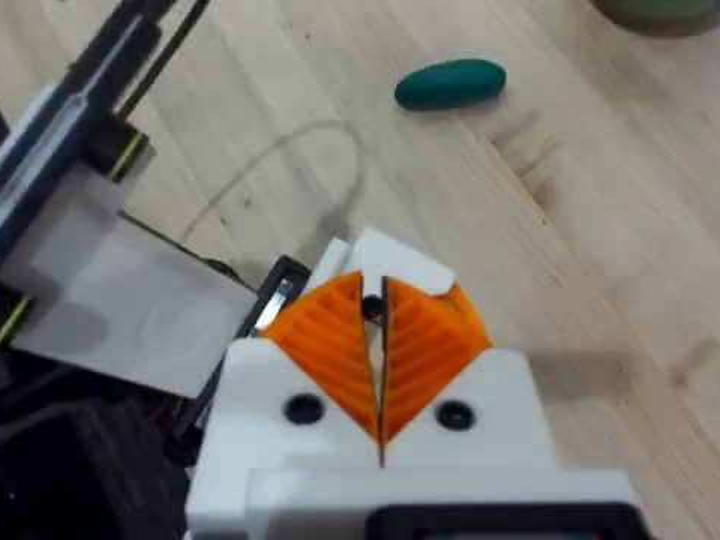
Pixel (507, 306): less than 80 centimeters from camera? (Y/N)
Y.
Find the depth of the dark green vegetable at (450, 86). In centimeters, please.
Around 44.1 centimeters.
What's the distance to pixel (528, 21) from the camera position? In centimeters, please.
Around 46.7 centimeters.
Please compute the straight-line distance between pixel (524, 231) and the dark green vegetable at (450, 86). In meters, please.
Around 0.132 meters.
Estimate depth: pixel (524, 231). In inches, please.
Around 17.4 inches.
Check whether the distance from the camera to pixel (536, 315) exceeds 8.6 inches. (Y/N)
Y.
